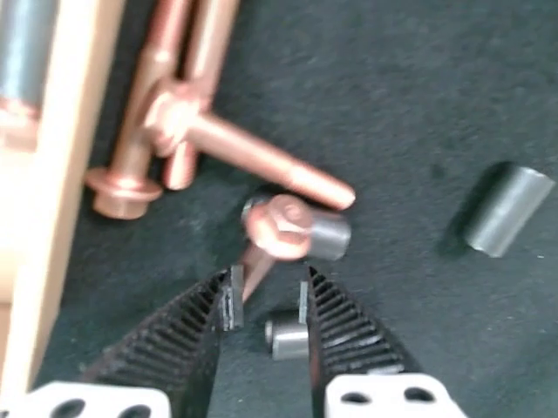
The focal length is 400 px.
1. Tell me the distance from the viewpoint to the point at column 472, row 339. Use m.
Around 0.207 meters.
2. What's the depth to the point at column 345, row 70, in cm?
About 13.1 centimeters from the camera.
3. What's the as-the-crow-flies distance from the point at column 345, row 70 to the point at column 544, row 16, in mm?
That's roughly 73 millimeters.
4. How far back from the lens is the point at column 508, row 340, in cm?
21.4 centimeters.
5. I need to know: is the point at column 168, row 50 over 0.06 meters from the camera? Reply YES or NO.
YES
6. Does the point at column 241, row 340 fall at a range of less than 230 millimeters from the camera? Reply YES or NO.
YES
